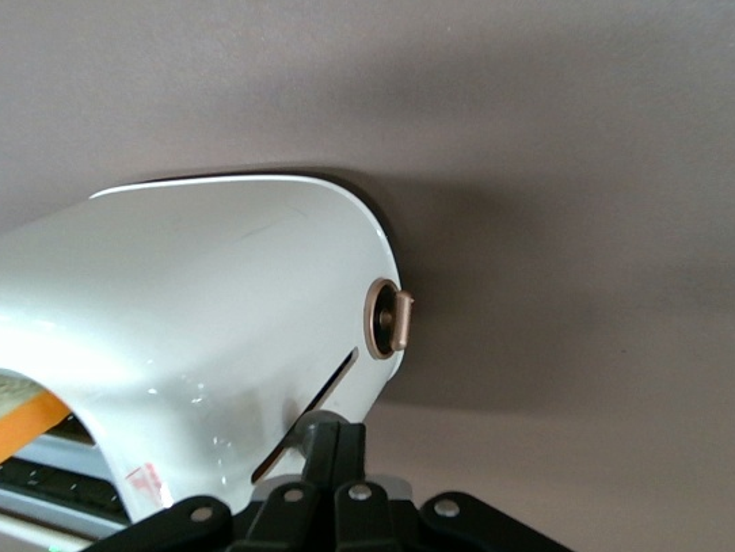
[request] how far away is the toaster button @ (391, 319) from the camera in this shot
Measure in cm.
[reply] Estimated at 25.3 cm.
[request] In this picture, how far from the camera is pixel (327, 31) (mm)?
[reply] It's roughly 247 mm from the lens.
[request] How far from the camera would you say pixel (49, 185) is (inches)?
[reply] The camera is 14.6 in from pixel (49, 185).
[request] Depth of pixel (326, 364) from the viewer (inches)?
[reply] Maybe 8.3 in.
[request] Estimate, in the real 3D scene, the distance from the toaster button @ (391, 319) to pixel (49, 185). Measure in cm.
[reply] Roughly 27.9 cm in a straight line.
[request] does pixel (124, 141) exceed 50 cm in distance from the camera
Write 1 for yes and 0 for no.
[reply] 0
